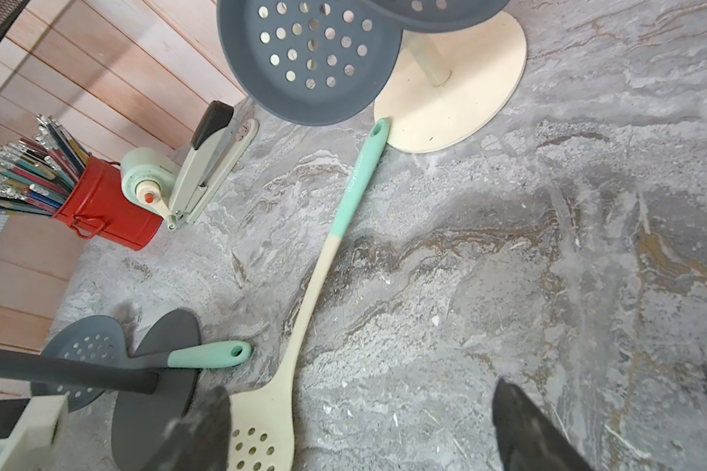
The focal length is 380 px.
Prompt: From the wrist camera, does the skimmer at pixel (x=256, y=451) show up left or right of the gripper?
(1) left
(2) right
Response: (1)

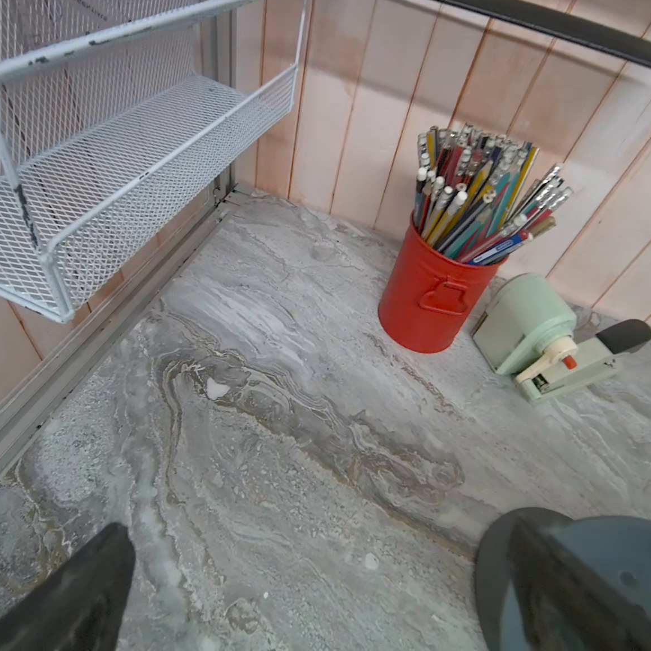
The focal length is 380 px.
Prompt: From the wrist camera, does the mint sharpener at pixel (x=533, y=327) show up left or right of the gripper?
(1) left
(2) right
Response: (2)

